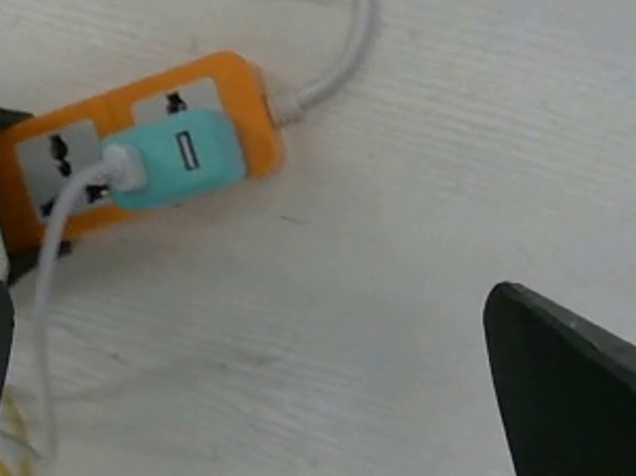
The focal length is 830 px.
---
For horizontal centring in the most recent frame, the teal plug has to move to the right.
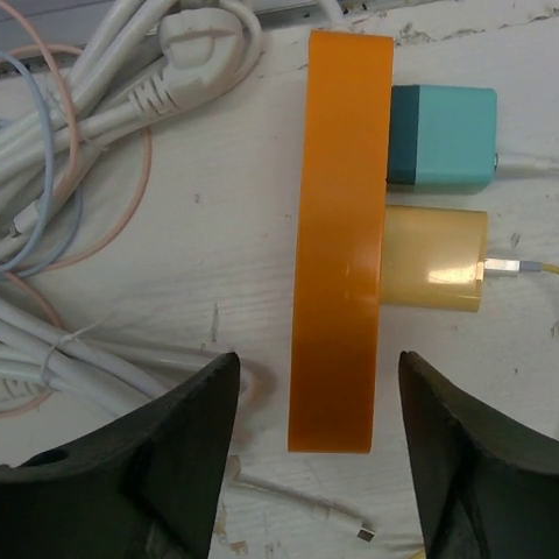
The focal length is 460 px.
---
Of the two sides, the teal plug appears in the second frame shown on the right.
